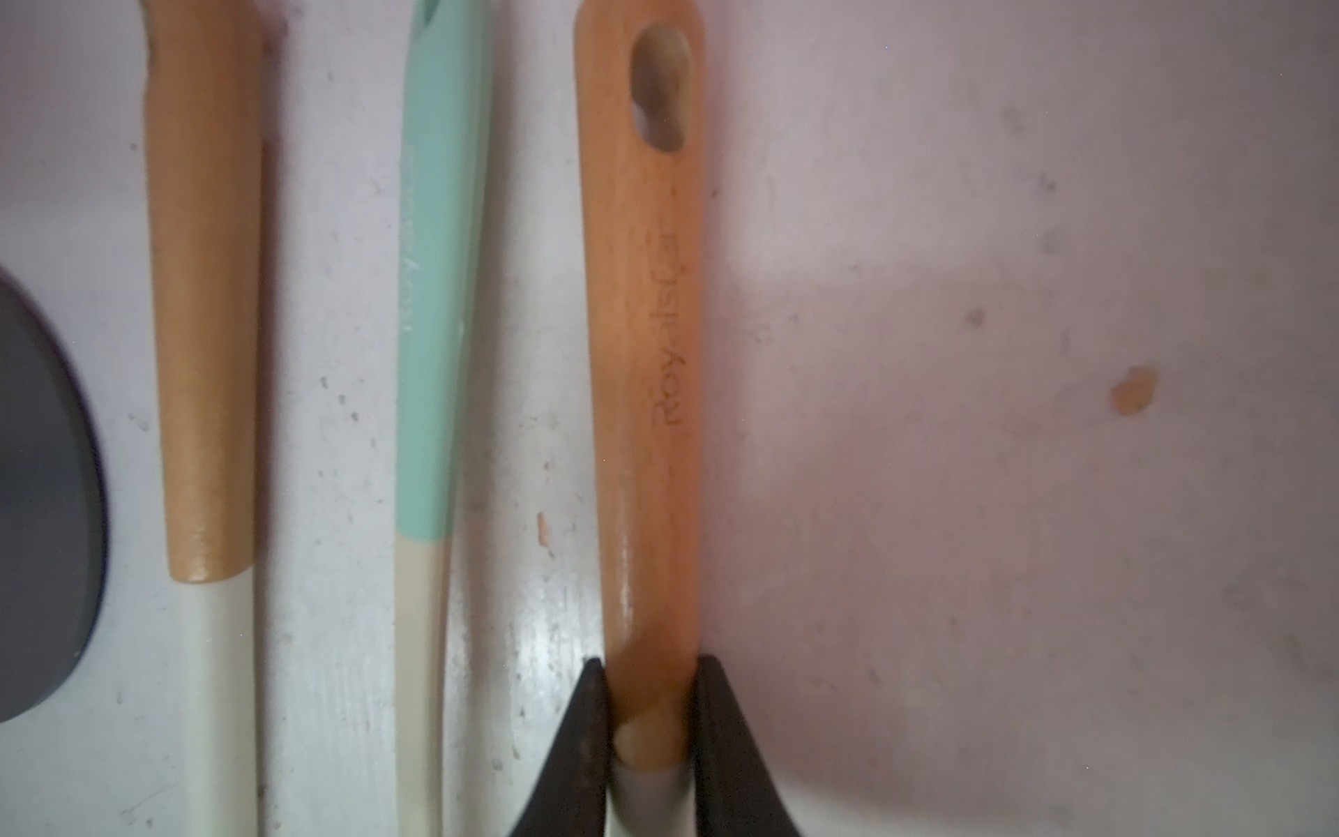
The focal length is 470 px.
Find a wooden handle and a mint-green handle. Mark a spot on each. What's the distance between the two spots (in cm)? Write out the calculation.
Wooden handle: at (206, 39), depth ~ 9.9 cm
Mint-green handle: at (448, 77), depth ~ 8.7 cm
Gap across the image ~ 5.8 cm
Depth gap = 9.9 - 8.7 = 1.2 cm
Total distance = sqrt(gap across the image**2 + depth gap**2) = sqrt(5.8**2 + 1.2**2) = 5.9 cm
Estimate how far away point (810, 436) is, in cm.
9.2
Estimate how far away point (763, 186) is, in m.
0.090
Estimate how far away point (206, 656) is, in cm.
11.2
